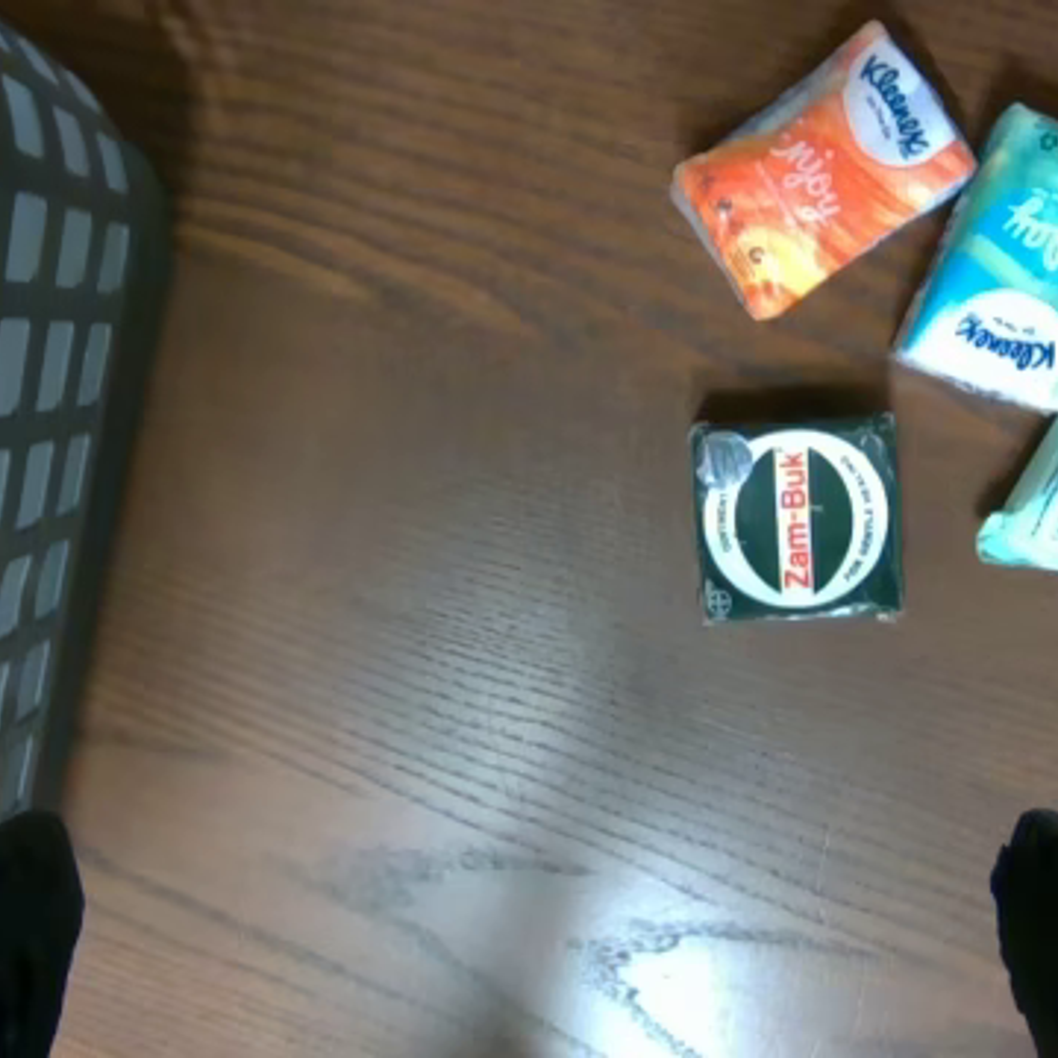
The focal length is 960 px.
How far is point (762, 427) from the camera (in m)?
0.29
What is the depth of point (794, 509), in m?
0.29
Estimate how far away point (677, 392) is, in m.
0.32
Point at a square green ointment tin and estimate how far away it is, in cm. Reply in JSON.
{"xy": [797, 483], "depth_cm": 29.3}
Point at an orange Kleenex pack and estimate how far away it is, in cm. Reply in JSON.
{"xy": [850, 160], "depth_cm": 26.8}
